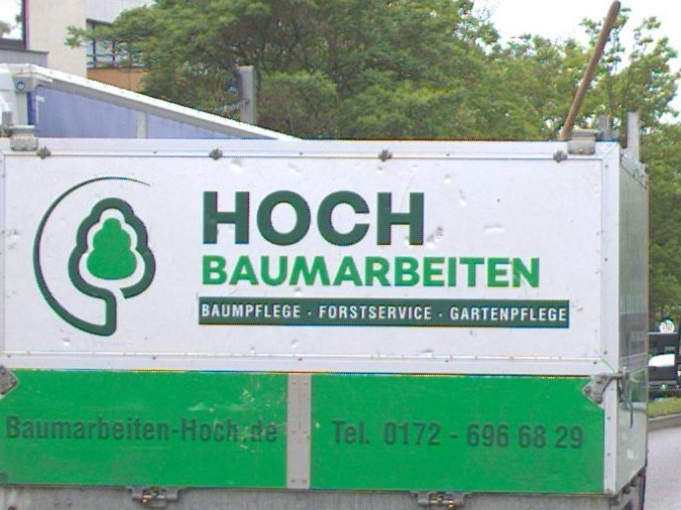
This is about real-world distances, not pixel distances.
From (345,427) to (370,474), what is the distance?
172 mm

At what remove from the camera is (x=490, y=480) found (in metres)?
11.2

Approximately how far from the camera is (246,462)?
11278 millimetres

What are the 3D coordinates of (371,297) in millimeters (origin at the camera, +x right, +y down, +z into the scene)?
(103, 137, 11270)

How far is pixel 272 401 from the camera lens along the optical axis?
37.0 feet

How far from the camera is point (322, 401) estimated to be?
1125 centimetres

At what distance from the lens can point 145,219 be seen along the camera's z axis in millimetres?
11318

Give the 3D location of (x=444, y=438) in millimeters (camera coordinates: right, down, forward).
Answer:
(336, 592, 11187)

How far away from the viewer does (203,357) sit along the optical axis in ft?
37.1

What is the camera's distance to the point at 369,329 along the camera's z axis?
36.9 feet

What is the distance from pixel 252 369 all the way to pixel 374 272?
509mm

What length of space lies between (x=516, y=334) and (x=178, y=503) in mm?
1239

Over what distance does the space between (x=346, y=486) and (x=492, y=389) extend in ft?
1.87

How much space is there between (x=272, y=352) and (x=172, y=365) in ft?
1.10

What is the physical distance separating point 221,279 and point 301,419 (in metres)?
0.52

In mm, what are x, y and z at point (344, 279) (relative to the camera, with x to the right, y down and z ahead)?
(14, 80, 11268)

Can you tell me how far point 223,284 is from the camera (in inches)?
445

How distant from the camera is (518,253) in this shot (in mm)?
11159
